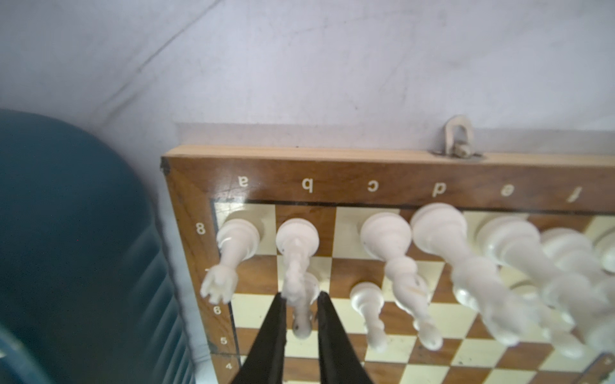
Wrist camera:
1. For a straight-on approach to the knight at (297, 253), what lateral and vertical repositioning does the gripper need first? A rough figure will do.
left 0 millimeters, then up 32 millimeters
2. Determine how far the end effector tips are from the white pawn at (301, 320). A rough figure will do.
10 millimeters
